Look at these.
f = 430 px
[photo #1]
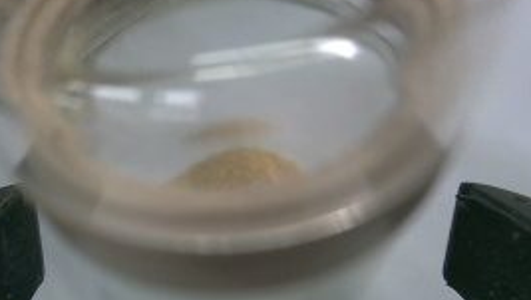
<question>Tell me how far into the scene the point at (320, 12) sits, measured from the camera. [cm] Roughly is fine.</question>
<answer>around 23 cm</answer>
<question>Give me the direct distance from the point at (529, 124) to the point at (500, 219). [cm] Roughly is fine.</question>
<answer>around 12 cm</answer>
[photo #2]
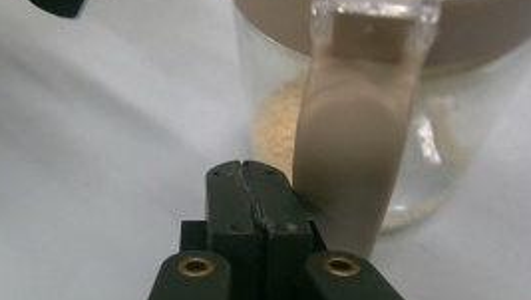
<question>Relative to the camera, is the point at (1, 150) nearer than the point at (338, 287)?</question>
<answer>no</answer>
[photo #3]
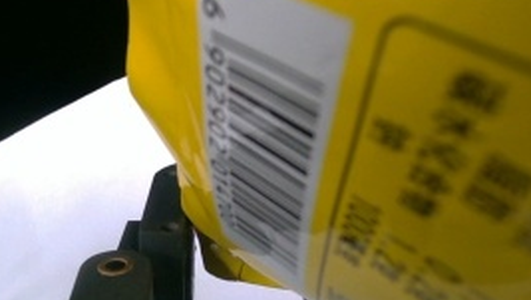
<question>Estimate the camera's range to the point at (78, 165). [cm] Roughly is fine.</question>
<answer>around 34 cm</answer>
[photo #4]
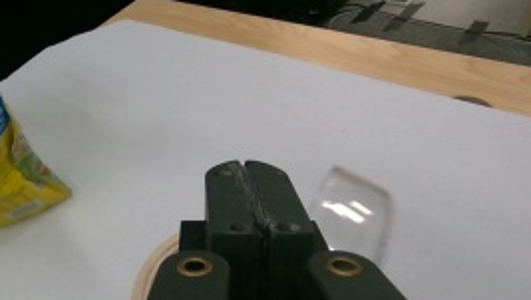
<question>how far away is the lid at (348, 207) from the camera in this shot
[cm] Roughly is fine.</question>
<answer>around 34 cm</answer>
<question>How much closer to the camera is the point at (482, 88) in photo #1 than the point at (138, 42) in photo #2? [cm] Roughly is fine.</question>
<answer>3 cm</answer>
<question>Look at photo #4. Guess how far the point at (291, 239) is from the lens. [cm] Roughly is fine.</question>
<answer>around 8 cm</answer>
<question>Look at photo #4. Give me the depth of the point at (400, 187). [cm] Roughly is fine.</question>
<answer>around 35 cm</answer>
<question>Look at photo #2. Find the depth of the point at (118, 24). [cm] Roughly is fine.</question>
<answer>around 24 cm</answer>
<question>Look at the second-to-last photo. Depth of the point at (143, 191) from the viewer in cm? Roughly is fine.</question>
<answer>around 30 cm</answer>
